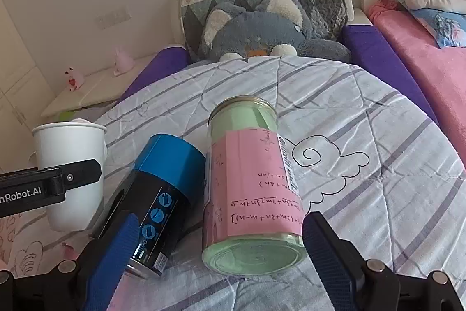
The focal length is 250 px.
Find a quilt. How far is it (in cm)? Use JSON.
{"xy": [388, 196], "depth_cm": 16.8}
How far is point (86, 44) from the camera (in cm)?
136.8
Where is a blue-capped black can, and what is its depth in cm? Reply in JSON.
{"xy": [158, 200], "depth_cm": 17.8}
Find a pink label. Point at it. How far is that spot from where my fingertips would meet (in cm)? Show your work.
Where the fingertips would meet: pixel (221, 219), depth ~ 12.9 cm
Pink label: pixel (253, 188), depth ~ 14.5 cm
Forward = object depth - fingertip depth = 14.5 - 12.9 = 1.6 cm
Right of the fingertips ~ 1.9 cm
Down from the fingertips ~ -1.4 cm
Distance = sqrt(forward**2 + right**2 + down**2) = sqrt(1.6**2 + 1.9**2 + (-1.4)**2) = 2.9 cm
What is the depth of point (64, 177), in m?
0.14
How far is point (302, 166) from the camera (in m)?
0.22
